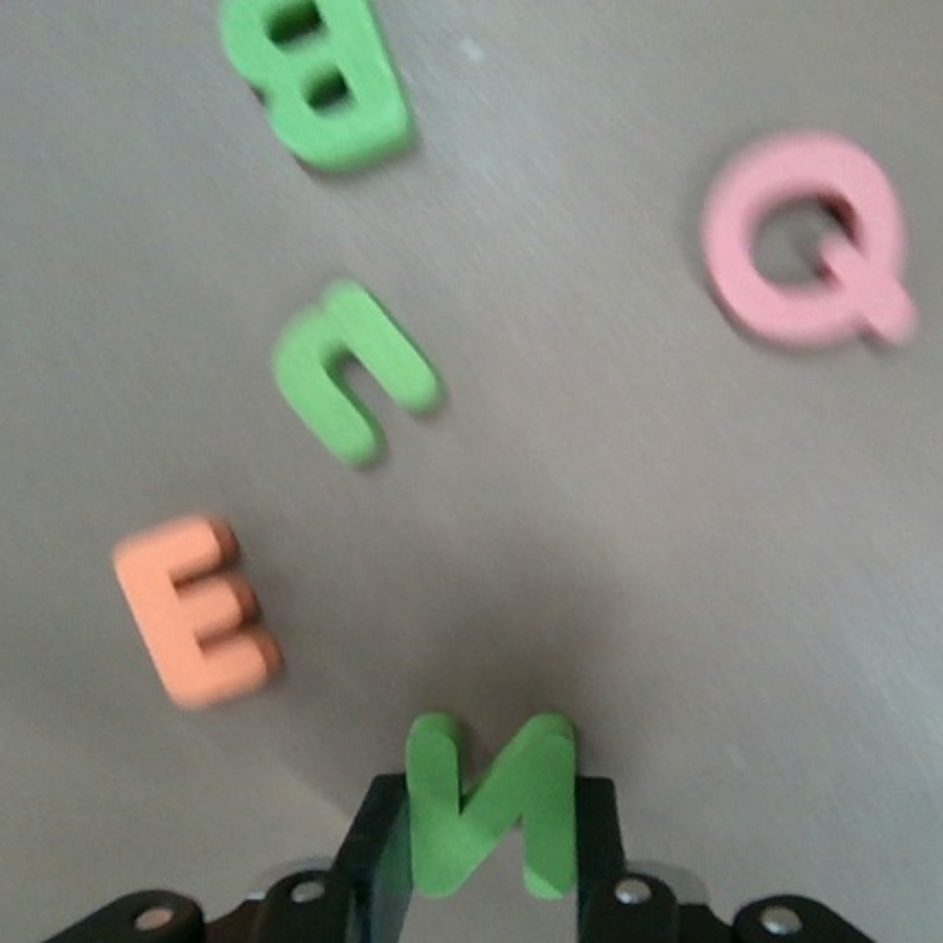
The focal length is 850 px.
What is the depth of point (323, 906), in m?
0.114
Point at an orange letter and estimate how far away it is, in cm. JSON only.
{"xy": [194, 612], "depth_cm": 15.4}
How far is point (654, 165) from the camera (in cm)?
14.6
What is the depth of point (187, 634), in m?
0.154
